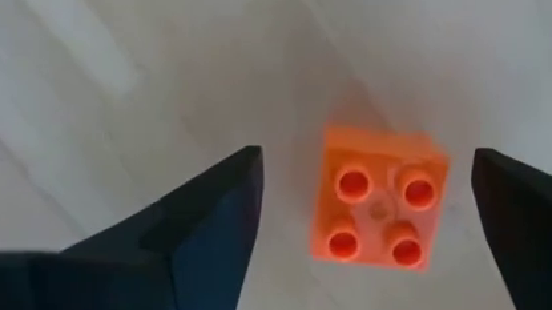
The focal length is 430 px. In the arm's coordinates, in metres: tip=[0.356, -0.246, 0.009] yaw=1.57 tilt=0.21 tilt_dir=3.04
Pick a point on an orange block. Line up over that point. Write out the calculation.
Orange block: pixel (382, 216)
Spot straight below the gripper: (365, 178)
Error right in the image ≈ 0.005 m
Error up in the image ≈ -0.012 m
Image right, in the arm's axes = (cos(yaw), sin(yaw)) = (cos(1.57), sin(1.57)) = (0.001, 1.000)
Image up, in the arm's axes = (-sin(yaw), cos(yaw)) = (-1.000, 0.001)
Move = error right * image right + error up * image up = 0.005 * (0.001, 1.000) + (-0.012) * (-1.000, 0.001) = (0.012, 0.005) m
Goal = tip + move = (0.356, -0.246) + (0.012, 0.005) = (0.368, -0.241) m
Length of the move = sqrt(0.012^2 + 0.005^2) = 0.013 m
Lined up before the move (within 0.02 m)? 0.013 < 0.02, so yes
